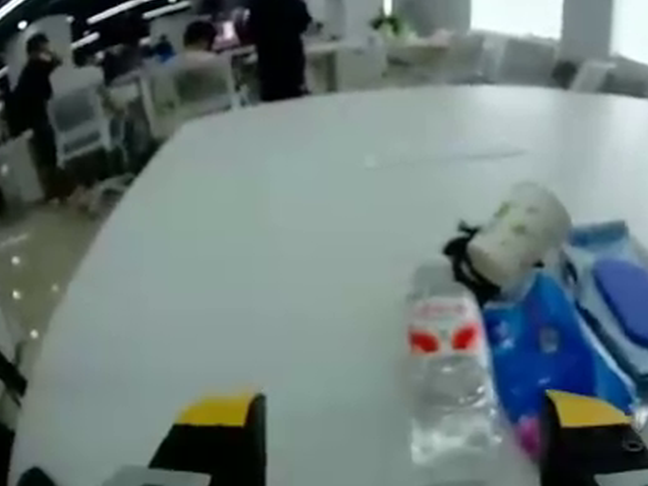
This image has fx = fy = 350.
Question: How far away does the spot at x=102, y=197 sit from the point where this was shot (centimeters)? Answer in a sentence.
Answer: The spot at x=102, y=197 sits 248.0 cm from the camera.

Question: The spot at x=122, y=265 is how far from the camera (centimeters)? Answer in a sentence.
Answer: From the viewpoint of this photo, the spot at x=122, y=265 is 40.5 cm away.

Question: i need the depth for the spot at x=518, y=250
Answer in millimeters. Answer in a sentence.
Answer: The distance between the lens and the spot at x=518, y=250 is 257 mm.

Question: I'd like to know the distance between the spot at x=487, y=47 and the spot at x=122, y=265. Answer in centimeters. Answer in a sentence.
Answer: The direct distance between the spot at x=487, y=47 and the spot at x=122, y=265 works out to 275.8 cm.

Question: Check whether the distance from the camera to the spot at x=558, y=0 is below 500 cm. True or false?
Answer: True.

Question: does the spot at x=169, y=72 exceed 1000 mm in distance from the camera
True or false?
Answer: True.

